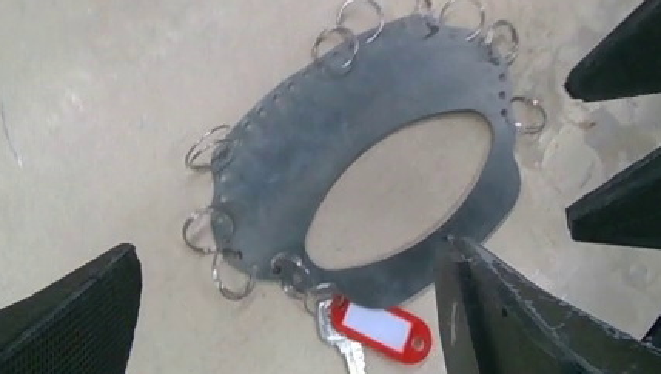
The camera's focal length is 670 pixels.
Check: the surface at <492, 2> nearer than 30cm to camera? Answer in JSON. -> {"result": false}
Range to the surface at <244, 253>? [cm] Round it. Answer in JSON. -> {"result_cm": 30}
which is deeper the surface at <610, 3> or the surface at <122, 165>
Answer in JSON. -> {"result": "surface at <610, 3>"}
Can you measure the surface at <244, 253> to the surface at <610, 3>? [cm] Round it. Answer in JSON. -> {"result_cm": 25}
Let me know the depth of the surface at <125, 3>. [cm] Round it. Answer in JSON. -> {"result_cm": 31}
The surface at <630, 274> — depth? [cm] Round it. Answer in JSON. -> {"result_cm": 34}
